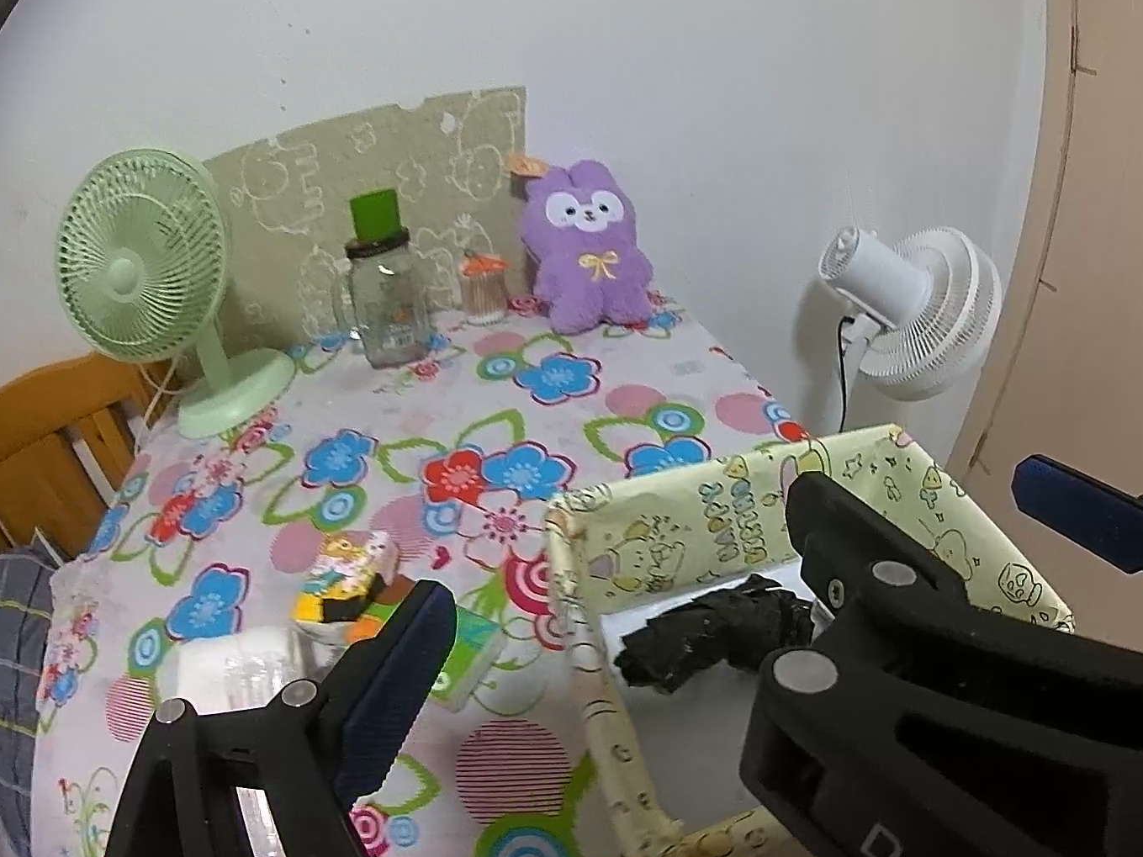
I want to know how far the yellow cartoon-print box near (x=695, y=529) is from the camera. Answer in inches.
Around 9.7 in.

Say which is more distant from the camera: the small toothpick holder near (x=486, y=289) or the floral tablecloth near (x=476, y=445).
The small toothpick holder.

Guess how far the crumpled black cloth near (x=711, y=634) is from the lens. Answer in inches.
Around 9.0 in.

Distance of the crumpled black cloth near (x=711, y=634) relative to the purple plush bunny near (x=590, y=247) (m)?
Around 0.444 m.

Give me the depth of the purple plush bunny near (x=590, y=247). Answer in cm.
Around 53.8 cm.

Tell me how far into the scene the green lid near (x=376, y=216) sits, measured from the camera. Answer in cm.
Around 42.9 cm.

